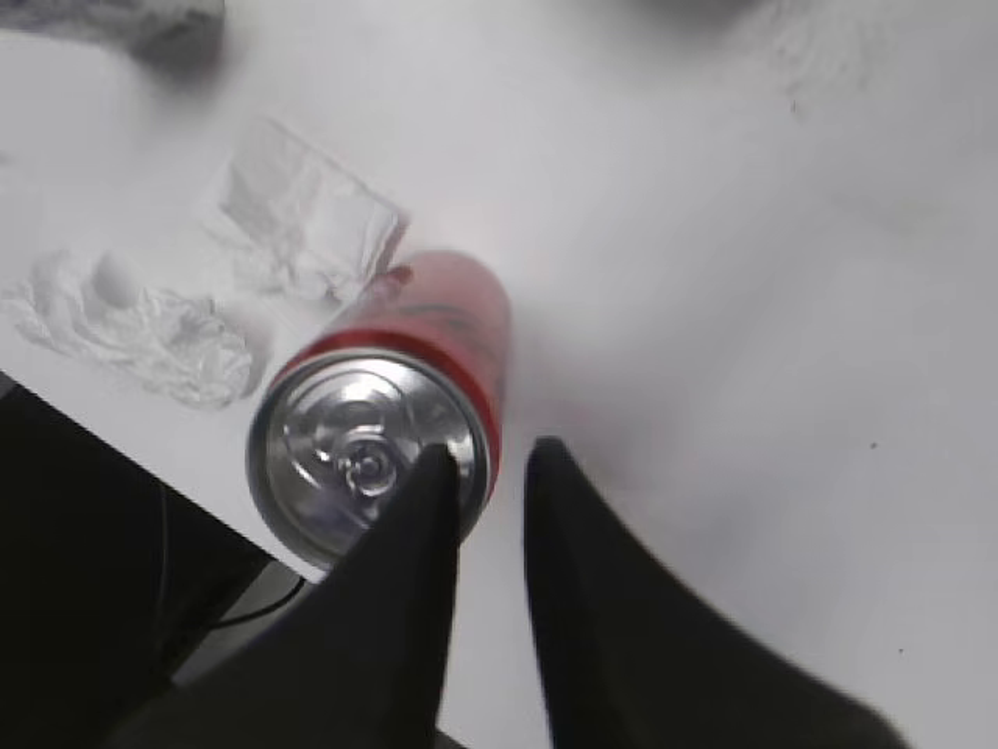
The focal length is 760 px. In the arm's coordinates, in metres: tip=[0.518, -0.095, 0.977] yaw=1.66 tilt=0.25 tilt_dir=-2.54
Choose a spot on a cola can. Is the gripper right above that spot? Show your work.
Cola can: at (403, 378)
Going straight down, the gripper lands at: (543, 311)
Gap right in the image ~ -0.023 m
Gap up in the image ~ 0.010 m (as if seen from straight overhead; perspective puts the point's pixel below the landing spot)
Image right, in the arm's axes = (cos(yaw), sin(yaw)) = (cos(1.66), sin(1.66)) = (-0.089, 0.996)
Image up, in the arm's axes = (-sin(yaw), cos(yaw)) = (-0.996, -0.089)
Move = gap right * image right + gap up * image up = -0.023 * (-0.089, 0.996) + 0.010 * (-0.996, -0.089) = (-0.008, -0.024) m
New position = tip + move = (0.518, -0.095) + (-0.008, -0.024) = (0.510, -0.119) m
Length of the move = sqrt((-0.008)**2 + (-0.024)**2) = 0.025 m
Lined up (within 0.02 m)? 0.025 >= 0.02, so no
